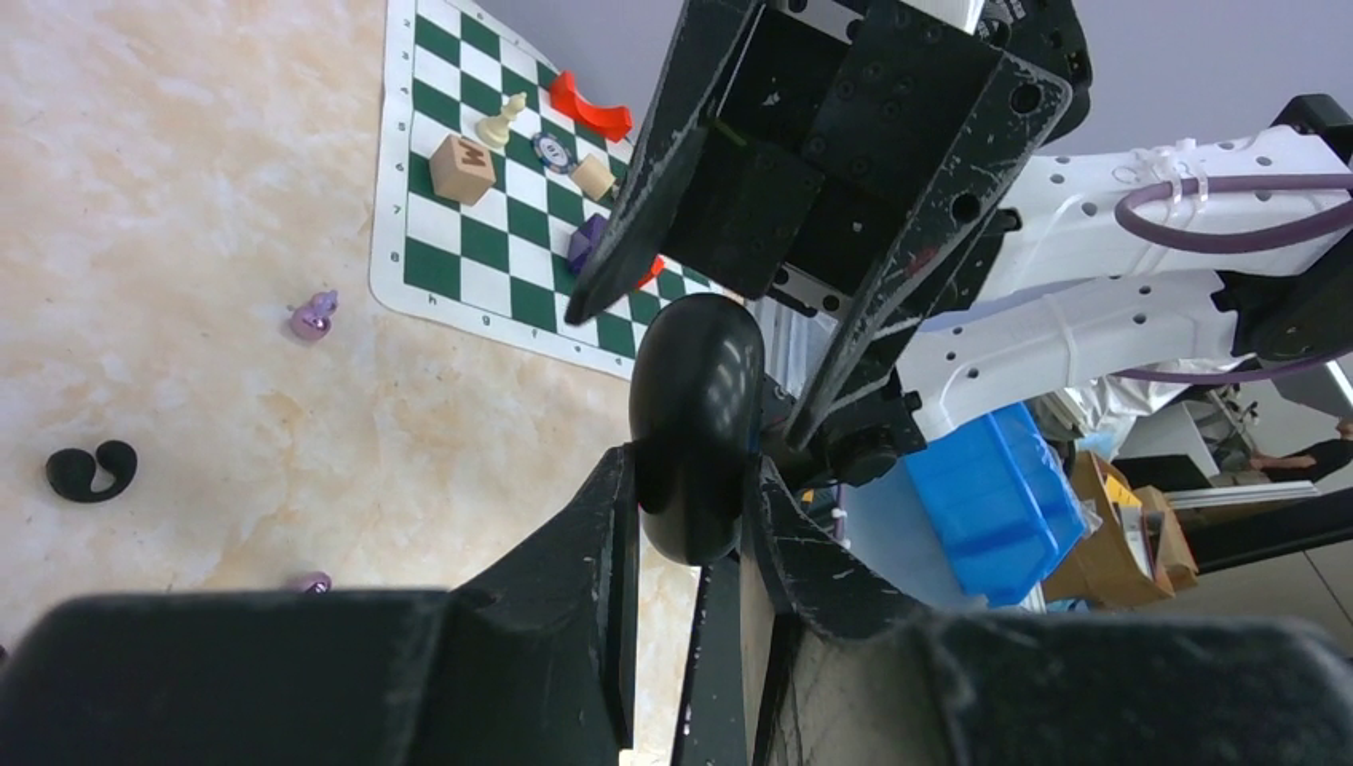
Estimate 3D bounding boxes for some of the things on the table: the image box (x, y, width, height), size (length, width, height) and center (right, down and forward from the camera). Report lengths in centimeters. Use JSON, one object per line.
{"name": "purple toy figurine", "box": [290, 290, 48, 52], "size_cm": [2.1, 1.7, 2.0], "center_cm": [-18.4, -3.2, 35.3]}

